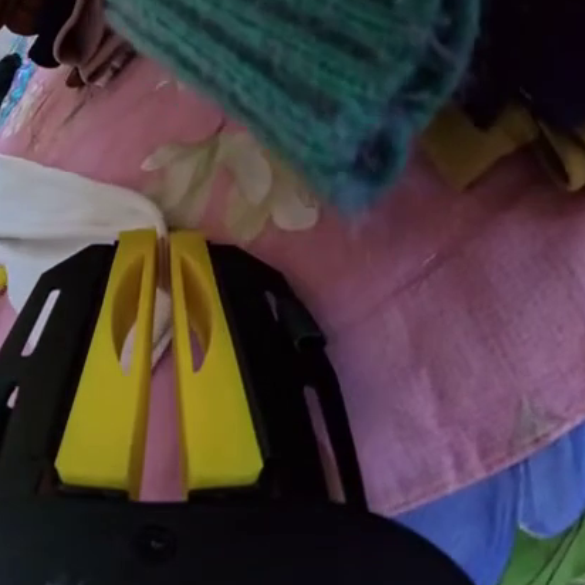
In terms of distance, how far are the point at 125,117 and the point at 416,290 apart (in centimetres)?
26.6

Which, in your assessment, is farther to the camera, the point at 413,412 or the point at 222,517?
the point at 413,412

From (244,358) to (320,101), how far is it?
0.173 ft

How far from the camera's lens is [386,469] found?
0.12 meters

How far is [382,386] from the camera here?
0.12 metres

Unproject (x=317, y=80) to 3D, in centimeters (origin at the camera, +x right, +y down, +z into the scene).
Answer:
(0.5, -2.7, 4.8)

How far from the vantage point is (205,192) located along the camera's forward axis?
0.19m

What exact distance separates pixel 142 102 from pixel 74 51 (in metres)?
0.12

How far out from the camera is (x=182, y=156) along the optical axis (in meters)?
0.22

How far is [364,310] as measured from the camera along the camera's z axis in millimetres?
131

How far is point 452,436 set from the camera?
109mm

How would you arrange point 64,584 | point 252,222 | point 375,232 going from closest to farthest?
point 64,584
point 375,232
point 252,222

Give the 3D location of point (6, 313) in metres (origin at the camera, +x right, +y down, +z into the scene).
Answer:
(-0.241, 0.025, 0.284)

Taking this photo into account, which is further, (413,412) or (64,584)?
(413,412)

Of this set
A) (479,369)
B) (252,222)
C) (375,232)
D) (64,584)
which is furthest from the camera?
(252,222)

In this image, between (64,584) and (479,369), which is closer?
(64,584)

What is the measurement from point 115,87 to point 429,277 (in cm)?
33.5

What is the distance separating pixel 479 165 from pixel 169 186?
0.539 ft

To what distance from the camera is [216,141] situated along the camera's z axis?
7.98 inches

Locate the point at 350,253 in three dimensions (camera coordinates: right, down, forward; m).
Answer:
(0.020, -0.013, 0.138)

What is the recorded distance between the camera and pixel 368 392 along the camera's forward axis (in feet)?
0.41

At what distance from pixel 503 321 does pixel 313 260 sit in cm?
6.8

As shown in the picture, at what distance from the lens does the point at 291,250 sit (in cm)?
15.3
